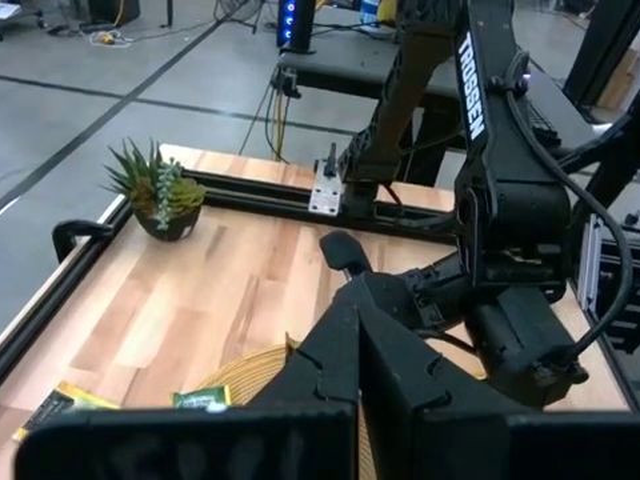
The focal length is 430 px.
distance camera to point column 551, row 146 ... 953mm.
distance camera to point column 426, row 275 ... 360mm.
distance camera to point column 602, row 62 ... 3312mm.
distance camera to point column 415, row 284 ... 355mm.
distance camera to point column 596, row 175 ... 641mm.
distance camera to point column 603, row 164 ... 628mm.
